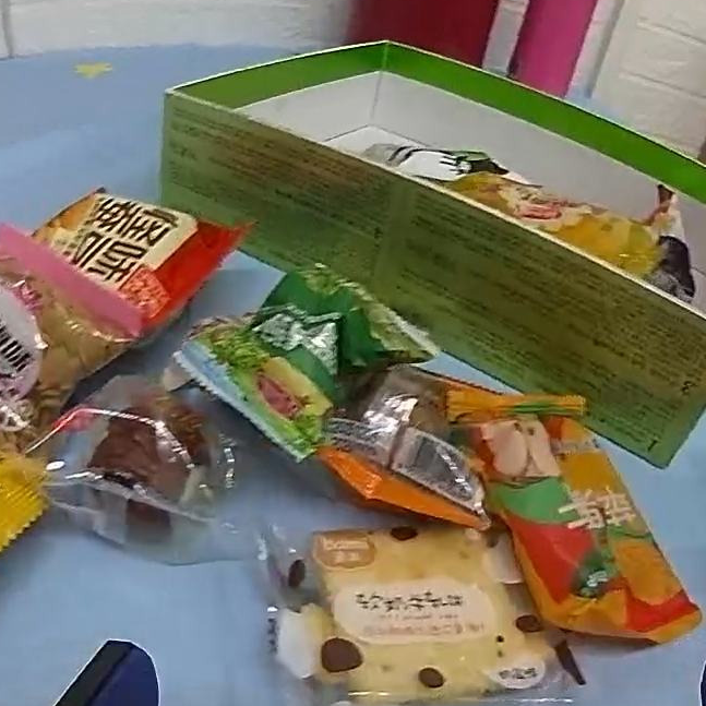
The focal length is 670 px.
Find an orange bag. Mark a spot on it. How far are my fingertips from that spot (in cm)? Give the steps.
Where the fingertips would meet: pixel (428, 629), depth ≈ 13.1 cm
Orange bag: pixel (577, 527), depth ≈ 19.5 cm
Forward = object depth - fingertip depth = 19.5 - 13.1 = 6.4 cm
Right of the fingertips ≈ 4.4 cm
Down from the fingertips ≈ -1.3 cm
Total distance = √(forward² + right² + down²) = √(6.4² + 4.4² + (-1.3)²) = 7.9 cm
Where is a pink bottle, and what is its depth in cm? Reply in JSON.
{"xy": [567, 1], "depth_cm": 50.4}
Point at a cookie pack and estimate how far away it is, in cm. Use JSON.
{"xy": [414, 617], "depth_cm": 18.0}
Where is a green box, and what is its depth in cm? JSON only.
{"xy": [483, 254], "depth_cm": 24.7}
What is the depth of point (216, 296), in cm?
28.0
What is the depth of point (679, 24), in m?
0.673
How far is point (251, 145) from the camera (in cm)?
26.5
